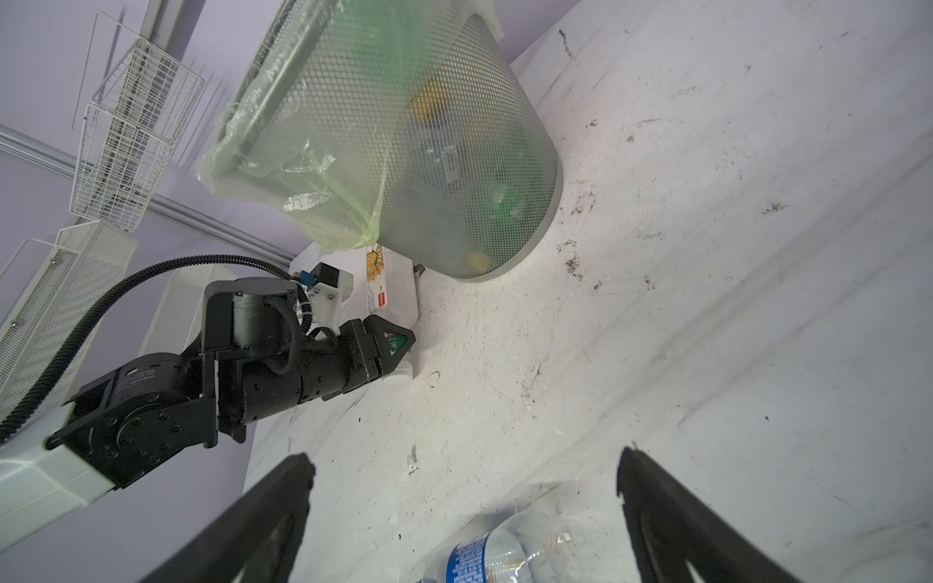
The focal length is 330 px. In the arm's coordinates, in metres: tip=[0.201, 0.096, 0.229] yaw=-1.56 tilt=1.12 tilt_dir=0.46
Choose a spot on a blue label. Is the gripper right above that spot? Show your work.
Blue label: pixel (468, 557)
Going straight down, the gripper lands at: (663, 472)
Offset right in the picture ≈ -0.138 m
Offset up in the picture ≈ -0.058 m
Picture right, in the arm's axes = (cos(yaw), sin(yaw)) = (cos(-1.56), sin(-1.56)) = (0.011, -1.000)
Picture up, in the arm's axes = (-sin(yaw), cos(yaw)) = (1.000, 0.011)
Move = offset right × picture right + offset up × picture up = -0.138 × (0.011, -1.000) + (-0.058) × (1.000, 0.011) = (-0.060, 0.137) m
Target = tip + move = (0.201, 0.096) + (-0.060, 0.137) = (0.141, 0.233) m
Length of the move = √((-0.060)² + 0.137²) = 0.150 m
Lined up (within 0.02 m)? 0.150 ≥ 0.02, so no
